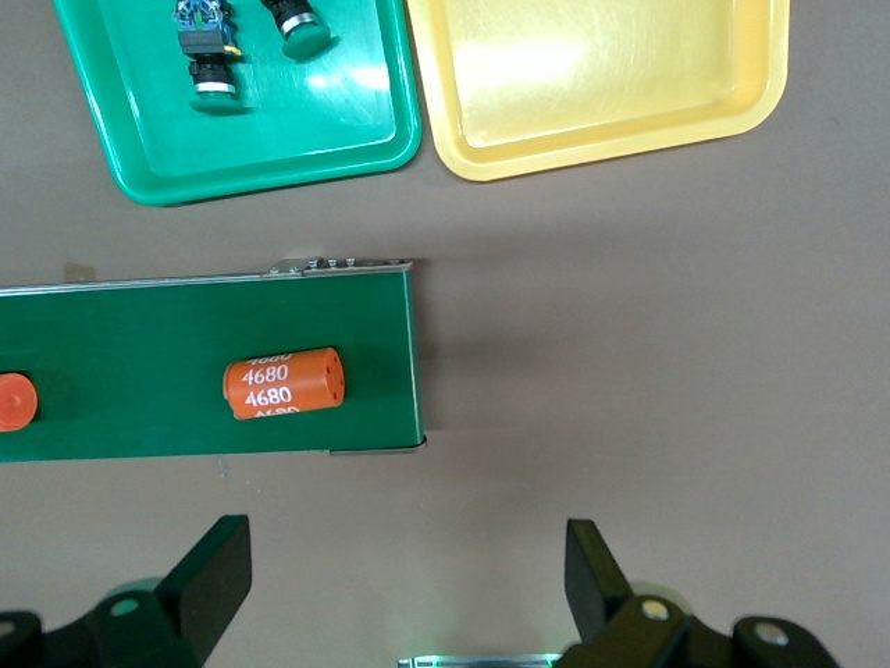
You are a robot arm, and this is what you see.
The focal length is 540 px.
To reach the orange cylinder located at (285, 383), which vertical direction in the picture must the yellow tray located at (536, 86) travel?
Down.
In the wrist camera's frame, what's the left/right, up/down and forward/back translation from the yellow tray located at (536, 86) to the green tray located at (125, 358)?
32.8 centimetres left, 21.4 centimetres down and 0.7 centimetres forward.
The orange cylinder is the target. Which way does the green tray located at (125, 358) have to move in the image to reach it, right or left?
Right.
